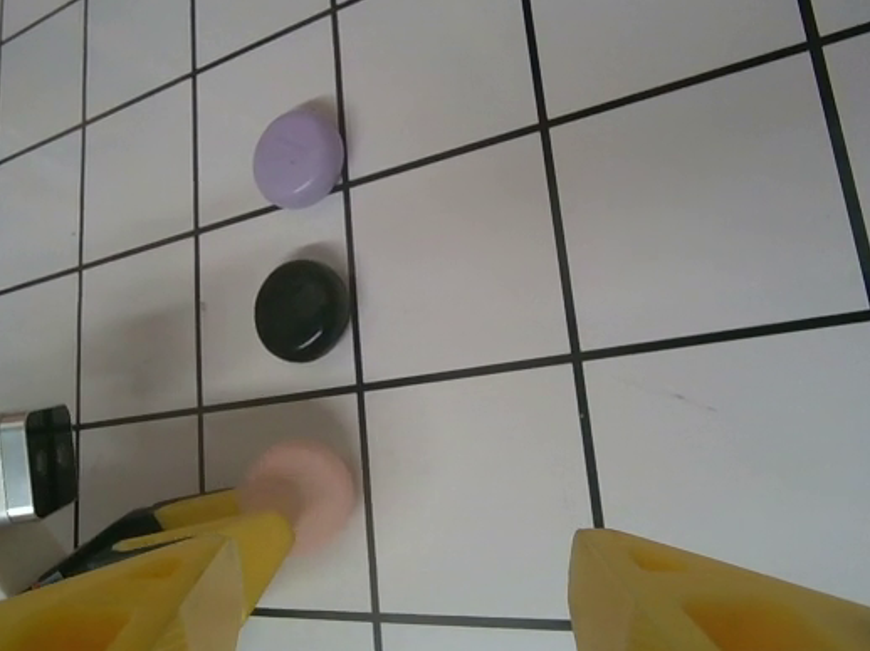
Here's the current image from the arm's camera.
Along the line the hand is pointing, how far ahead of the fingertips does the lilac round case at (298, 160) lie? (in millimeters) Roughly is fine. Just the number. 252
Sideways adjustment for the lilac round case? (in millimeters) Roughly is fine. left 47
